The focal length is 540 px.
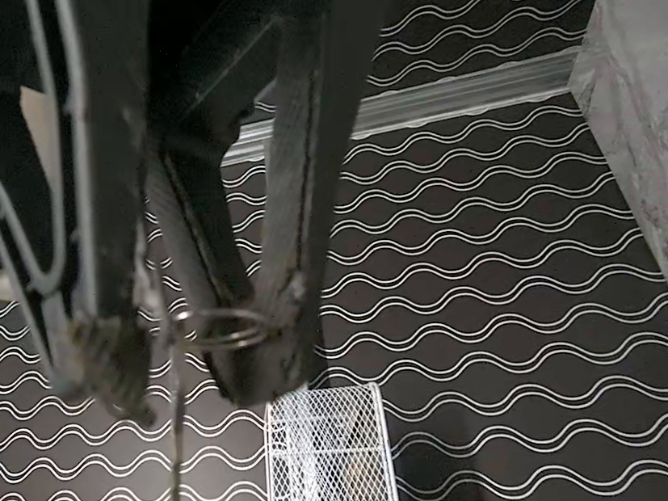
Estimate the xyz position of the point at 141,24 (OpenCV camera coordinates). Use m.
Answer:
(-0.023, -0.025, 0.062)

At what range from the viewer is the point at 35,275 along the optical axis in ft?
0.227

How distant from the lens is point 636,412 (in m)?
0.650

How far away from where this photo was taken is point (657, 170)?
0.670 meters

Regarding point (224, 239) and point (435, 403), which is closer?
point (224, 239)

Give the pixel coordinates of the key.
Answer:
(174,477)

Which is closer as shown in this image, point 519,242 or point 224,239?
point 224,239

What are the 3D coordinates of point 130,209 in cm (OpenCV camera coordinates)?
(-2.4, -0.5, 6.1)

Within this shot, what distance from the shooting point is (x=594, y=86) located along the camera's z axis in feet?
2.554

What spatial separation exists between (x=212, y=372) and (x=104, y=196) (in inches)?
1.66

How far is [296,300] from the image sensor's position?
8.7cm

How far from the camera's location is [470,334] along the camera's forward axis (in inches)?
28.02

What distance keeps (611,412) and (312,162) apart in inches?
25.55

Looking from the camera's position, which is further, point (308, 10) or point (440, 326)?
point (440, 326)

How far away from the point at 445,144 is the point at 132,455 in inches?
23.63

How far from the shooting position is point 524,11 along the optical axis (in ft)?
2.691

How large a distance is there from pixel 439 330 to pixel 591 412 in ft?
0.545

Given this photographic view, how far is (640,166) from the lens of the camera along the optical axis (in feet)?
2.304
